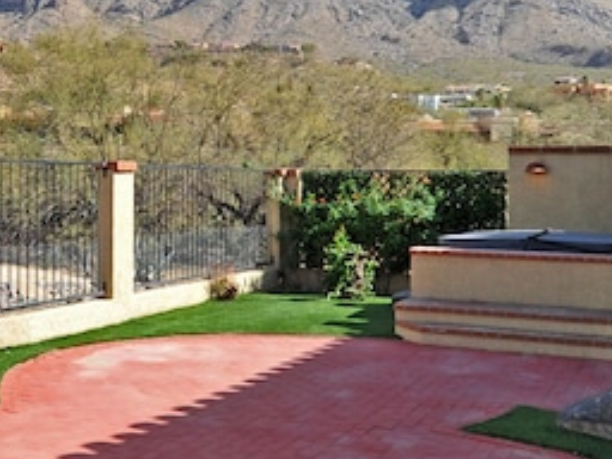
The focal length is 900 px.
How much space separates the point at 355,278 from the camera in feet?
51.5

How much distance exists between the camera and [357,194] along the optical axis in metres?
16.9

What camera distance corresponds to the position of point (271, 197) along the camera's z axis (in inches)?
667

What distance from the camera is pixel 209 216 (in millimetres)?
19041

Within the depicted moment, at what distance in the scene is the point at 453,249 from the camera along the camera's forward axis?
11.9m

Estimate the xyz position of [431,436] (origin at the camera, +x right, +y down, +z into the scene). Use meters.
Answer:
(0.93, 1.56, 6.85)

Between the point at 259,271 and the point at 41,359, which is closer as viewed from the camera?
the point at 41,359

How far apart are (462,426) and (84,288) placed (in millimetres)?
7907

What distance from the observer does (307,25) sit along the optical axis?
2729 inches

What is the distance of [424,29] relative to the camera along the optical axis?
70764 mm

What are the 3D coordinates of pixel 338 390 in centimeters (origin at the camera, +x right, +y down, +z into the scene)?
(29, 151, 842)

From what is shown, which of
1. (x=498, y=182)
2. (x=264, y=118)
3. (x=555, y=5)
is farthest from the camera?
(x=555, y=5)

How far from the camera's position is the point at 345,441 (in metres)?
6.66

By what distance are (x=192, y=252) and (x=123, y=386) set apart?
678 centimetres

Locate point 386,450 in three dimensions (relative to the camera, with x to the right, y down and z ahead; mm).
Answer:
(558, 1566, 6408)

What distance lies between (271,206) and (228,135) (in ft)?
33.5

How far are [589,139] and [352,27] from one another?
35000 millimetres

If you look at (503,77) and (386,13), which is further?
(386,13)

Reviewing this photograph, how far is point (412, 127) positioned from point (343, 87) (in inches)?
107

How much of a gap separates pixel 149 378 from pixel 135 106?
17.3 m

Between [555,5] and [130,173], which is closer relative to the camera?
[130,173]

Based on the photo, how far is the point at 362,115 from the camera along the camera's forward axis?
29342 mm

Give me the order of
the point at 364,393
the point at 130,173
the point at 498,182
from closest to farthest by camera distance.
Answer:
the point at 364,393 < the point at 130,173 < the point at 498,182
